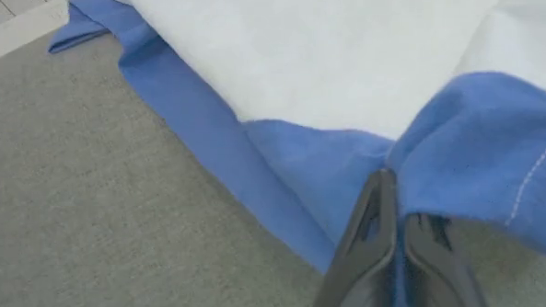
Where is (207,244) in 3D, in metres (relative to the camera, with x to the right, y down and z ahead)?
(-0.024, 0.035, 0.184)

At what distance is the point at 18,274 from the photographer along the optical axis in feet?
0.676

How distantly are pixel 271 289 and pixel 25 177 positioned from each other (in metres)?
0.138

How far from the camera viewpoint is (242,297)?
16.7 centimetres

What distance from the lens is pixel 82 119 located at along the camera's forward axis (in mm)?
251

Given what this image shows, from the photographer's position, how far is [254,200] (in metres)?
0.178

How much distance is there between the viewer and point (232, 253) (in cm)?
17.8

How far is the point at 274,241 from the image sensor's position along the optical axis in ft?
0.574

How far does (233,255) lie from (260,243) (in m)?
0.011

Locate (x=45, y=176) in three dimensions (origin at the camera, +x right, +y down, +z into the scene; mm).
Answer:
(-101, 11, 234)

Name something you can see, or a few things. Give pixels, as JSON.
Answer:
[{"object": "garment", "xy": [368, 12]}]

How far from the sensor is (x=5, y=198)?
0.769 ft

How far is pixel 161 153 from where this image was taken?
0.219m
